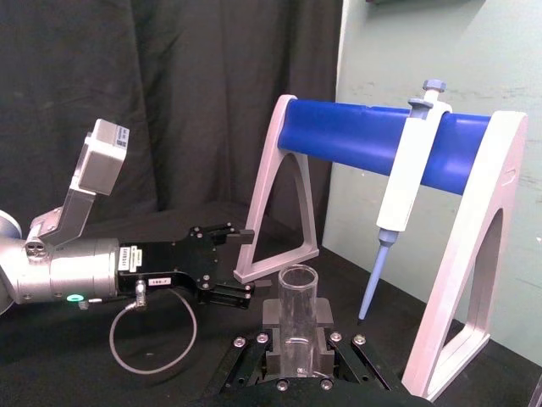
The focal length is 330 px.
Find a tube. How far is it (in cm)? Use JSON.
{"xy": [298, 279], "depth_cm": 14.3}
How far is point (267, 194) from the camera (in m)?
0.502
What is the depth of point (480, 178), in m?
0.271
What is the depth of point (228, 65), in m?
0.759
